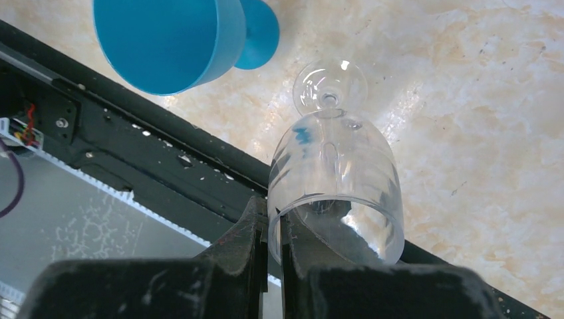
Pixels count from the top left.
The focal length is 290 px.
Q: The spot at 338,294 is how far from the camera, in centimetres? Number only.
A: 3
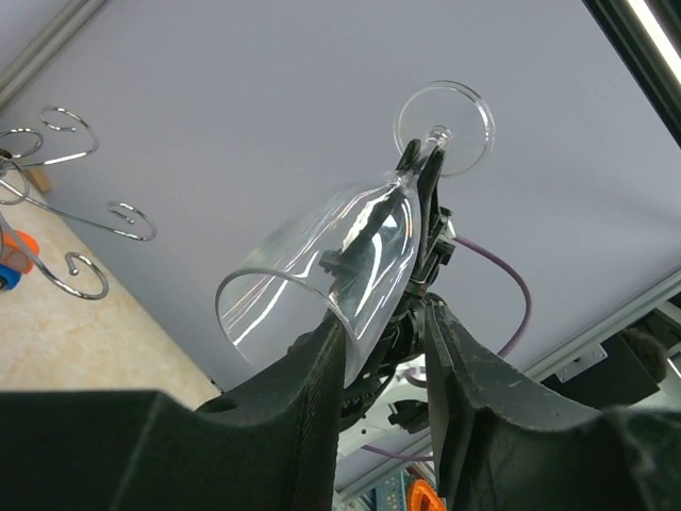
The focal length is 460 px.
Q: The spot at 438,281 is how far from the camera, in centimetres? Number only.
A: 86
